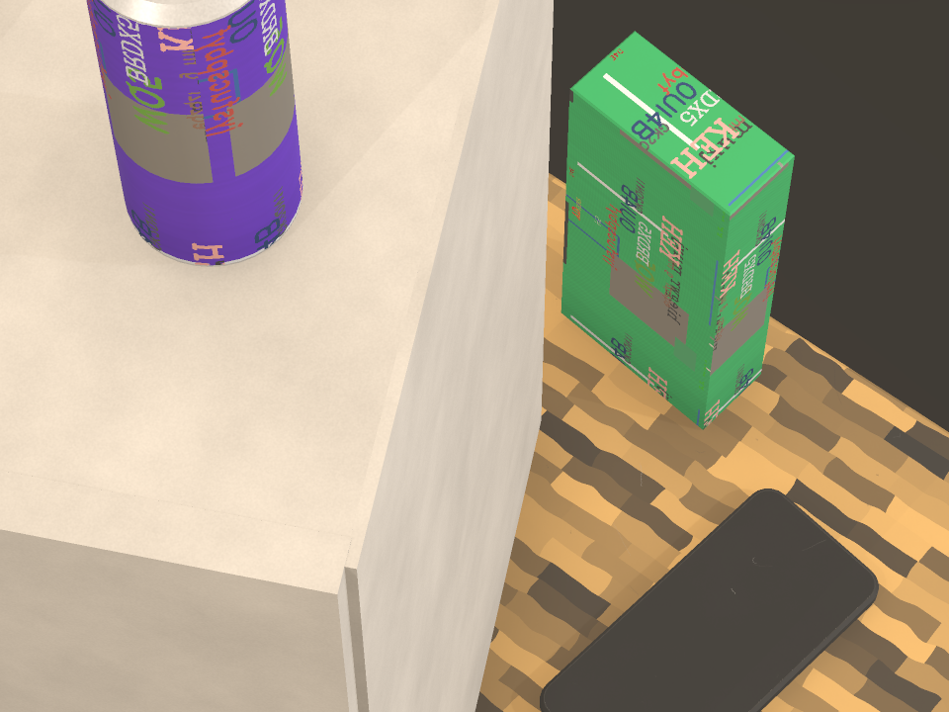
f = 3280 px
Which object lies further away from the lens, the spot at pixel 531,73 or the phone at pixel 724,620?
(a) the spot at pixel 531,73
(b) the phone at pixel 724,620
b
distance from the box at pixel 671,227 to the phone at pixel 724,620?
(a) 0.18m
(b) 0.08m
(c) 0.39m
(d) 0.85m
a
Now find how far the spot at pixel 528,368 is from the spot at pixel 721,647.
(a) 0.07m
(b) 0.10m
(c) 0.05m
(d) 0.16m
d
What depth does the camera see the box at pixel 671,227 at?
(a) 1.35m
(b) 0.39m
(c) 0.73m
a
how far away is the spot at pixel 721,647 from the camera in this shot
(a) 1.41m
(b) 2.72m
a
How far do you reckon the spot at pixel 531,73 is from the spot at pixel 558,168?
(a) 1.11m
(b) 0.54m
a
